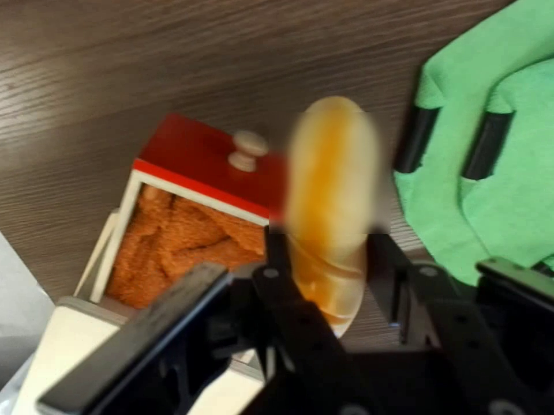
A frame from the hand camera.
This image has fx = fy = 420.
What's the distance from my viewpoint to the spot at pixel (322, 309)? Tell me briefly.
It's roughly 15.4 cm from the lens.
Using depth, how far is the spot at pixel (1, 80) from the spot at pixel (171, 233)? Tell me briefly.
Around 16.5 cm, point to point.
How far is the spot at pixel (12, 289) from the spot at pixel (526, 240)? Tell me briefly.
About 158.6 cm, straight-line.
